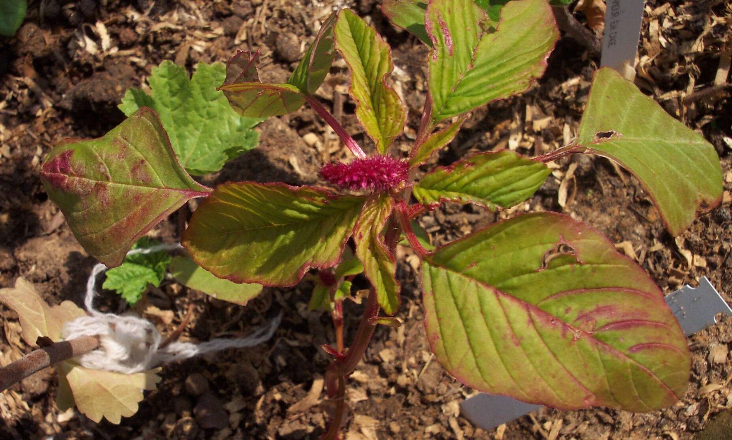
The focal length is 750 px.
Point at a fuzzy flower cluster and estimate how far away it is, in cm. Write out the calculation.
Location: (366, 173)
Edge pixels: (321, 175), (408, 172)
Span in pixels = √((408 − 321)² + (175 − 172)²) = 87 px
Physical span ≈ 3.1 cm
Depth = focal length × physical span / span in pixels = 750 × 3.1 / 87 = 26.7 cm
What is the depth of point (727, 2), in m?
0.41
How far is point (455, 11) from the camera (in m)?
0.29
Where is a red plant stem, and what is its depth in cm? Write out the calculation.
Location: (336, 127)
Edge pixels: (307, 96), (364, 157)
Span in pixels = √((364 − 307)² + (157 − 96)²) = 83 px
Physical span ≈ 3.4 cm
Depth = focal length × physical span / span in pixels = 750 × 3.4 / 83 = 30.7 cm
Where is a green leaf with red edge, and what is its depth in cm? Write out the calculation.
Location: (552, 318)
Edge pixels: (422, 270), (688, 367)
Span in pixels = √((688 − 422)² + (367 − 270)²) = 283 px
Physical span ≈ 9.3 cm
Depth = focal length × physical span / span in pixels = 750 × 9.3 / 283 = 24.6 cm
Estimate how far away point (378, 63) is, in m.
0.29
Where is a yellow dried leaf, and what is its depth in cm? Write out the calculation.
Location: (106, 391)
Edge pixels: (59, 389), (153, 389)
Span in pixels = 153 − 59 = 94 px
Physical span ≈ 4.2 cm
Depth = focal length × physical span / span in pixels = 750 × 4.2 / 94 = 33.5 cm
